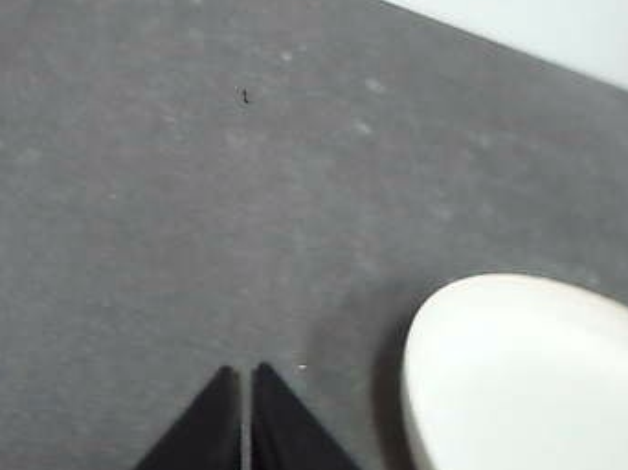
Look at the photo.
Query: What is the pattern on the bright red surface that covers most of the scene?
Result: The surface that covers most of the scene is grey rather than bright red, and it has only faint mottling.
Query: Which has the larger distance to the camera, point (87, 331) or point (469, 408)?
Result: point (469, 408)
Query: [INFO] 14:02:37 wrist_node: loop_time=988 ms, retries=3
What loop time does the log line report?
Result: 988 ms
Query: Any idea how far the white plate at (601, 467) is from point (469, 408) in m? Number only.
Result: 0.056
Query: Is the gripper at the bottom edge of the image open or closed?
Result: Nearly or fully closed.
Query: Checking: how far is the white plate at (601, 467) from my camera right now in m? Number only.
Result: 0.335
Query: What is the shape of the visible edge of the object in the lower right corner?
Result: Its visible edge is smoothly curved, like part of a circle or an oval.
